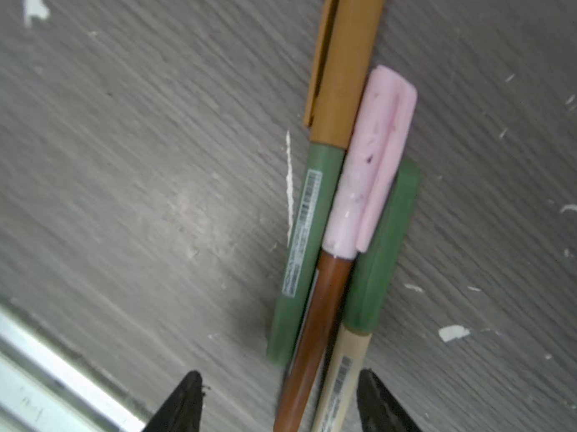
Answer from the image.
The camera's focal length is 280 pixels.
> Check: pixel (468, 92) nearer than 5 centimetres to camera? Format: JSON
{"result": false}
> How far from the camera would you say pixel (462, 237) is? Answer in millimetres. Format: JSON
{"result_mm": 105}
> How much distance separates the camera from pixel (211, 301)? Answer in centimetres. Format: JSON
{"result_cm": 11.3}
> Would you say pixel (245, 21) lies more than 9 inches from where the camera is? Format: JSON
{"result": false}
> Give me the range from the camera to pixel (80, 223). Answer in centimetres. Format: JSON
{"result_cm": 11.0}
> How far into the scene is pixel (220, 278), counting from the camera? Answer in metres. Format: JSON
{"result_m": 0.111}
